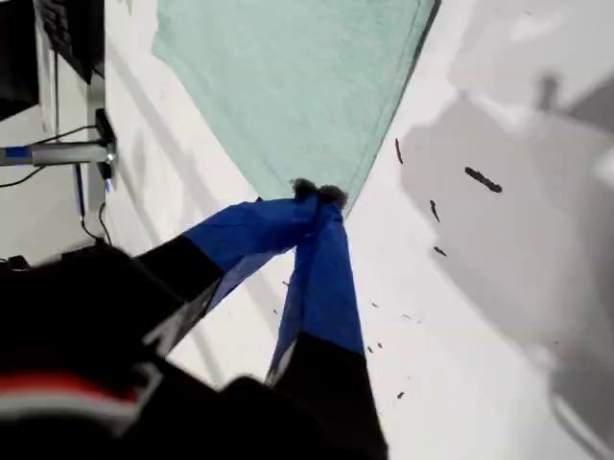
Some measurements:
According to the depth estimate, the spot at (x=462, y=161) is 6 inches from the camera.
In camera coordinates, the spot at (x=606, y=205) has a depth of 5 inches.
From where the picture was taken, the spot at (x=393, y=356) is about 9 inches away.
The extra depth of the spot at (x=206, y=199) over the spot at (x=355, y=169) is 6 inches.
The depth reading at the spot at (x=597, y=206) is 5 inches.
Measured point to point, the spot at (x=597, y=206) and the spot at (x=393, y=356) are 5 inches apart.
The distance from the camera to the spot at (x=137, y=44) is 17 inches.
